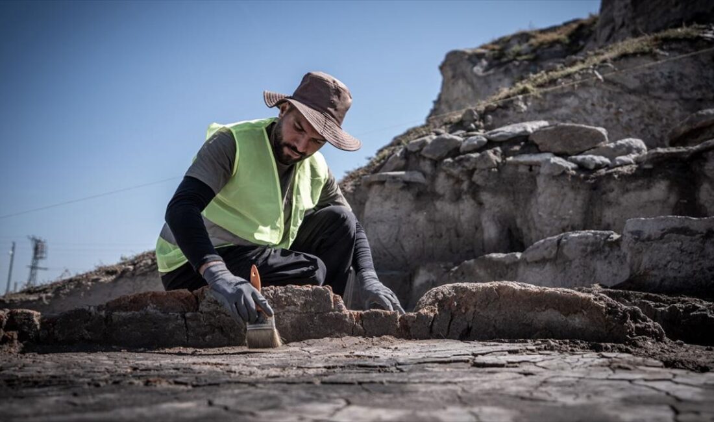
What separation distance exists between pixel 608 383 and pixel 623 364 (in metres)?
0.31

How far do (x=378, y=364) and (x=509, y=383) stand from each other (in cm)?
51

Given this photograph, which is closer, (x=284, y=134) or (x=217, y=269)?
(x=217, y=269)

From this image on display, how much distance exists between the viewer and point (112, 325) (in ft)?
9.00

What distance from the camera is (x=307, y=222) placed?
372cm

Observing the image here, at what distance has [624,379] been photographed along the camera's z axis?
63.6 inches

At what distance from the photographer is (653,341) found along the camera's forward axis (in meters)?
2.43

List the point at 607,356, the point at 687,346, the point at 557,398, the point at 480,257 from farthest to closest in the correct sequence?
the point at 480,257, the point at 687,346, the point at 607,356, the point at 557,398

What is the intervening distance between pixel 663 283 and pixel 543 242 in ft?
5.14

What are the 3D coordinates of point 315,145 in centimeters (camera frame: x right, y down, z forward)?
(-23, -37, 330)

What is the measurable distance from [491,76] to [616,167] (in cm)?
1039

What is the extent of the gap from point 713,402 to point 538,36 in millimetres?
16767

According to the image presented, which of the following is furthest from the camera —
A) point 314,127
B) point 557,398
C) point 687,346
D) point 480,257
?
point 480,257

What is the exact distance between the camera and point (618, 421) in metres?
1.20

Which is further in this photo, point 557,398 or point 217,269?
point 217,269

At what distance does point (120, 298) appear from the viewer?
9.18ft

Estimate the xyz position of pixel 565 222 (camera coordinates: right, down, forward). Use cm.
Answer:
(219, 12, 611)

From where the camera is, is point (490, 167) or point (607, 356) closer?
point (607, 356)

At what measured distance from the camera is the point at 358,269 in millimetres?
3662

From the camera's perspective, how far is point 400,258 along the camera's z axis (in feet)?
23.6

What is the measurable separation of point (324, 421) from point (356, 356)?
3.23ft

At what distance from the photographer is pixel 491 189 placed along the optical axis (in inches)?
269

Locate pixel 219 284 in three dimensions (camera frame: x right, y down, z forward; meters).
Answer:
(-0.61, 0.33, 2.59)
